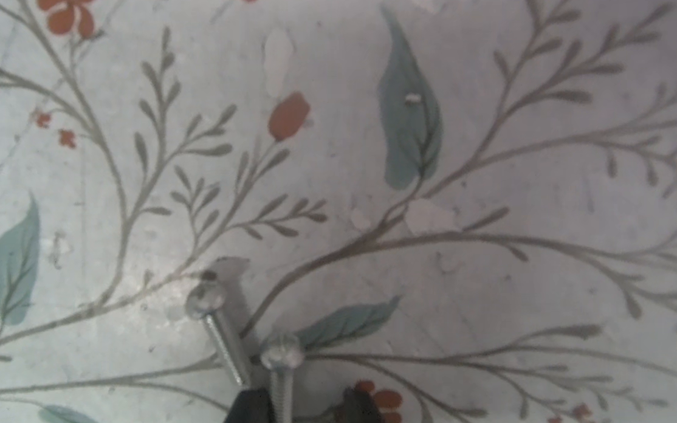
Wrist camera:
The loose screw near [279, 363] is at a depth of 4 in.
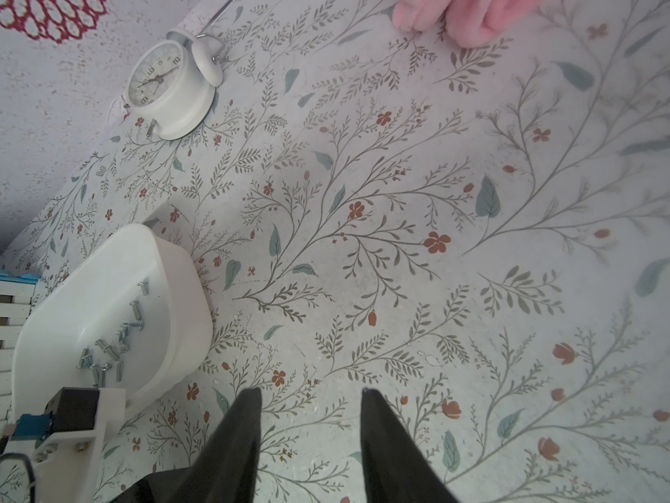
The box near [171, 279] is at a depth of 10 in.
